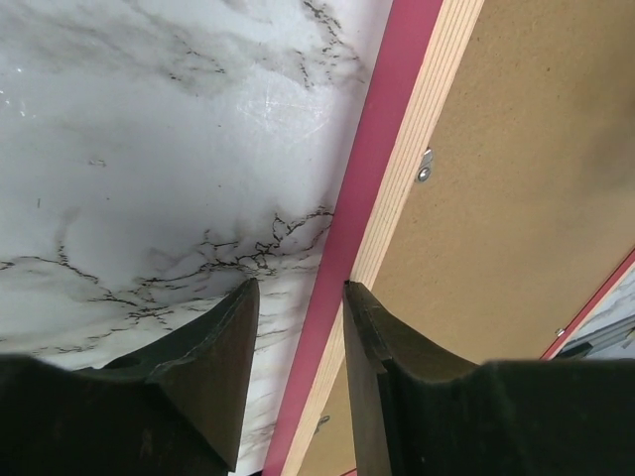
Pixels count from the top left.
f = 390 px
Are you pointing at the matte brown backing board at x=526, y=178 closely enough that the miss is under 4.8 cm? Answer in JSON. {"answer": false}
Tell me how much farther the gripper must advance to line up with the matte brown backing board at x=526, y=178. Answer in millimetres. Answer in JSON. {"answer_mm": 60}
